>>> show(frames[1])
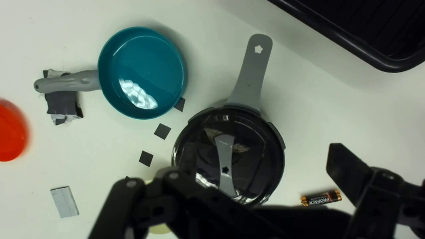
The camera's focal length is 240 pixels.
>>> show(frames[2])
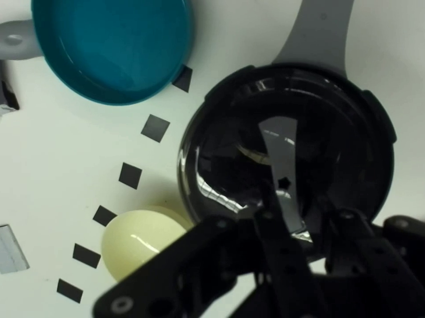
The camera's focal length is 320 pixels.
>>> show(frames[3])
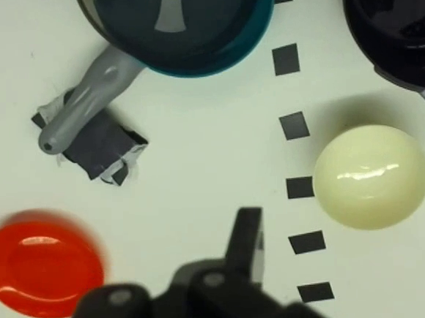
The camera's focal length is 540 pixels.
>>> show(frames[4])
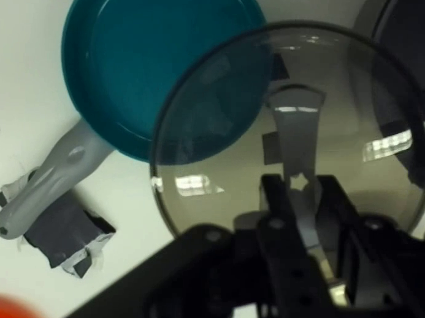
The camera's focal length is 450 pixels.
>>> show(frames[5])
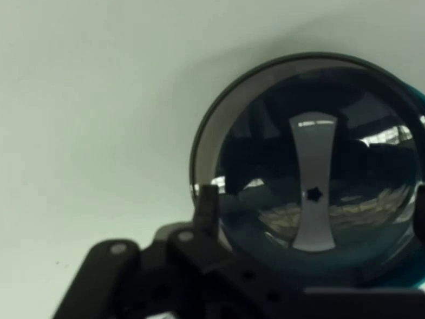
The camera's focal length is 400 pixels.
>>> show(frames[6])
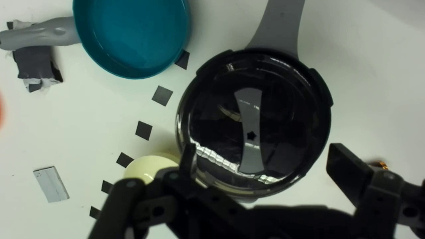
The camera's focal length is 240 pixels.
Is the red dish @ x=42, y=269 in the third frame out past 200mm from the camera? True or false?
True
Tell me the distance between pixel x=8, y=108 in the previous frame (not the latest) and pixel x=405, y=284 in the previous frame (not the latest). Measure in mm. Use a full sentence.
Pixel x=405, y=284 in the previous frame (not the latest) lies at a distance from pixel x=8, y=108 in the previous frame (not the latest) of about 238mm.
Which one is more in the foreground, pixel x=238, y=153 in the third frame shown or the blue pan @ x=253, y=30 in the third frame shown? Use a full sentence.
Measured from the camera, the closer of pixel x=238, y=153 in the third frame shown and the blue pan @ x=253, y=30 in the third frame shown is the blue pan @ x=253, y=30 in the third frame shown.
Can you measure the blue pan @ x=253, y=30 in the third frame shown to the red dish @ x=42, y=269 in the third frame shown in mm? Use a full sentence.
As the crow flies, the blue pan @ x=253, y=30 in the third frame shown to the red dish @ x=42, y=269 in the third frame shown is 264mm.
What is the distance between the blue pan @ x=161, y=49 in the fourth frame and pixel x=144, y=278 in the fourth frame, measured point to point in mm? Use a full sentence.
The actual distance between the blue pan @ x=161, y=49 in the fourth frame and pixel x=144, y=278 in the fourth frame is close to 177mm.
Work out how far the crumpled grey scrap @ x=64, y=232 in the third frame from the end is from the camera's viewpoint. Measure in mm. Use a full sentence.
The distance between the lens and the crumpled grey scrap @ x=64, y=232 in the third frame from the end is 295mm.
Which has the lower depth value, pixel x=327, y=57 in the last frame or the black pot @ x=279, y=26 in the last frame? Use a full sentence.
Comparing pixel x=327, y=57 in the last frame with the black pot @ x=279, y=26 in the last frame, the nearer to the camera is the black pot @ x=279, y=26 in the last frame.
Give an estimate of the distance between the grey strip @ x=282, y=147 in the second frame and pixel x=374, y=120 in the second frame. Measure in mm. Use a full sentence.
Between the grey strip @ x=282, y=147 in the second frame and pixel x=374, y=120 in the second frame, the distance is 45mm.
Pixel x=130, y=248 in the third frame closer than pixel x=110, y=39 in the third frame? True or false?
False
